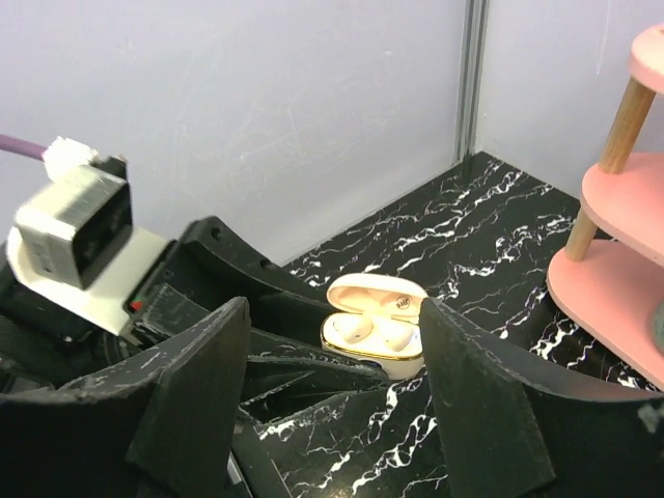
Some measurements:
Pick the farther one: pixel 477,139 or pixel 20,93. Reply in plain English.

Farther: pixel 477,139

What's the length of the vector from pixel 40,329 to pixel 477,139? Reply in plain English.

They're about 889 mm apart.

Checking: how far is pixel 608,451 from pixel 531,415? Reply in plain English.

I get 13 mm.

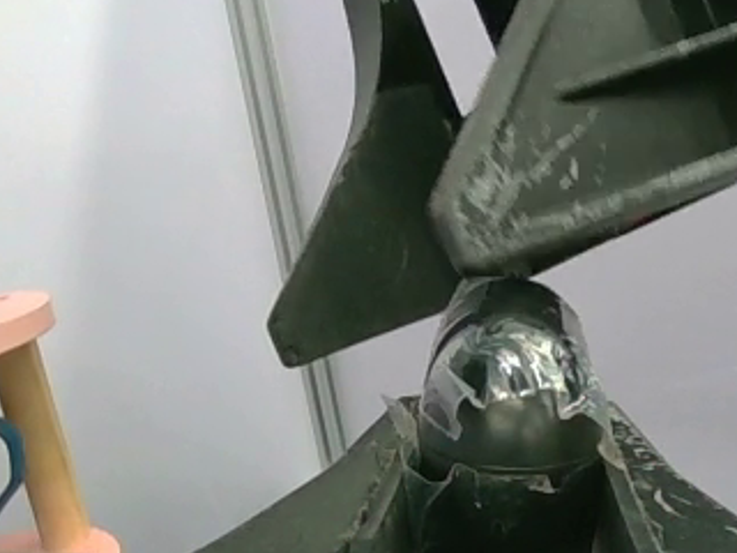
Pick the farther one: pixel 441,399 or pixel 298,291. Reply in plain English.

Farther: pixel 298,291

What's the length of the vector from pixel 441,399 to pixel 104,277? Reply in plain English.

They're about 813 mm apart.

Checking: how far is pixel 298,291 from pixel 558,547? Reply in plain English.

I get 115 mm.

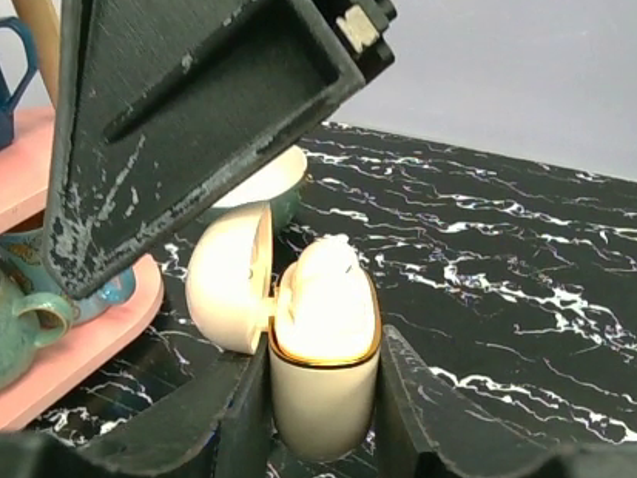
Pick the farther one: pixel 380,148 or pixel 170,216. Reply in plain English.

Farther: pixel 380,148

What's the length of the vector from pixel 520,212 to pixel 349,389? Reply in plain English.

They're about 641 mm apart.

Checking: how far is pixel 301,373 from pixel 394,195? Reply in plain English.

I get 663 mm.

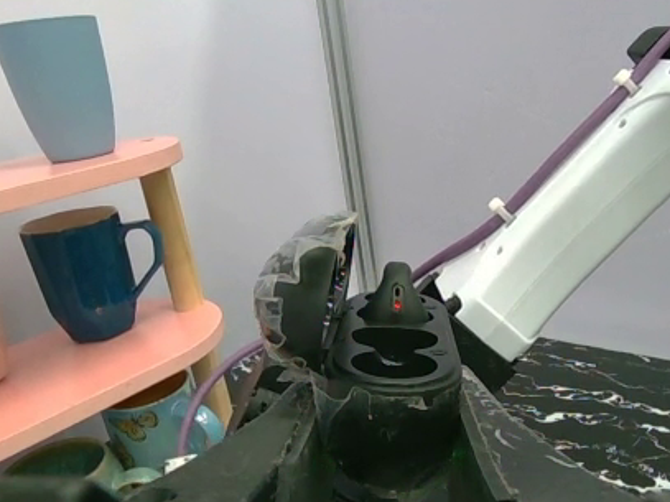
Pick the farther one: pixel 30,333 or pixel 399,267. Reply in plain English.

Farther: pixel 30,333

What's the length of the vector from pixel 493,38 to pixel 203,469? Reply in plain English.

They're about 882 mm apart.

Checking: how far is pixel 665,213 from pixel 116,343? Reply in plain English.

I get 663 mm.

